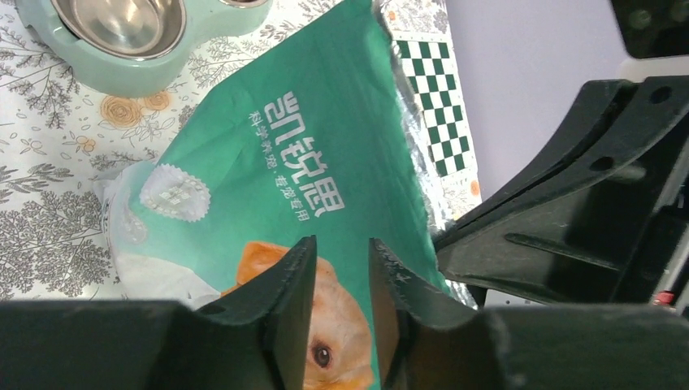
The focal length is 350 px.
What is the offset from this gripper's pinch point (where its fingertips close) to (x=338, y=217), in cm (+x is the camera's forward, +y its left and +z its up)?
(1.4, 0.1, 1.0)

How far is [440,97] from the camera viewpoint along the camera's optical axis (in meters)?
0.783

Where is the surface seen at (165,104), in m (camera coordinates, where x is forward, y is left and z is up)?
(0.422, 0.220, 0.115)

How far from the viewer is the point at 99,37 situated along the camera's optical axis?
36.6 centimetres

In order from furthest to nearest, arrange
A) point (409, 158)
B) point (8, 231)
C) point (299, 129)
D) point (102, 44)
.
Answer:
point (102, 44) → point (8, 231) → point (299, 129) → point (409, 158)

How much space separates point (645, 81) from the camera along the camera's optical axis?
0.141 metres

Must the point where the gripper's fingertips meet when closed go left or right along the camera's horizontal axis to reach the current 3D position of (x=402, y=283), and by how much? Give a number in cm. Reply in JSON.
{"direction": "right", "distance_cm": 1.7}

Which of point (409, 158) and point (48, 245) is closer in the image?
point (409, 158)

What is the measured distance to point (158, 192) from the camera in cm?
20.2

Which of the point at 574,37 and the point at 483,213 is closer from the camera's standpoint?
the point at 483,213

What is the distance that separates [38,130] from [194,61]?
18.7cm

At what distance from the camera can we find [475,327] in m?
0.035

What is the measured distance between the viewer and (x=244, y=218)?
0.652ft

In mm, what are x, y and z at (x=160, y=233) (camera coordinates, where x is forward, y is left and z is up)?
(221, 118, -22)

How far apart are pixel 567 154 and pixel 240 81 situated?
0.154 m

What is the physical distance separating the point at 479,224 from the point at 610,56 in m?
0.729

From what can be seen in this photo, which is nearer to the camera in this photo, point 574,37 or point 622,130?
point 622,130

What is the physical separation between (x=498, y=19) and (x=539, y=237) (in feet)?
2.648

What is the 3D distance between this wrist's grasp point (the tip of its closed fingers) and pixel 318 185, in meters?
0.030

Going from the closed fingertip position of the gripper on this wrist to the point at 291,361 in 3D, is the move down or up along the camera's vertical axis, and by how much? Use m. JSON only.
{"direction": "down", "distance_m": 0.019}

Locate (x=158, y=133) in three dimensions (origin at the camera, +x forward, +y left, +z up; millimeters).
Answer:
(414, 224, 78)

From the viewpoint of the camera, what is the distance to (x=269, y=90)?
0.522 ft

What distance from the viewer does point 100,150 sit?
1.233ft

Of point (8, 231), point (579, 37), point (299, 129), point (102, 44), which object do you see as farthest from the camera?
point (579, 37)

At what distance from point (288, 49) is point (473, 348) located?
140mm

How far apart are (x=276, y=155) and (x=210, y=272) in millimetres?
106

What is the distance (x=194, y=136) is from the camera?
0.624ft
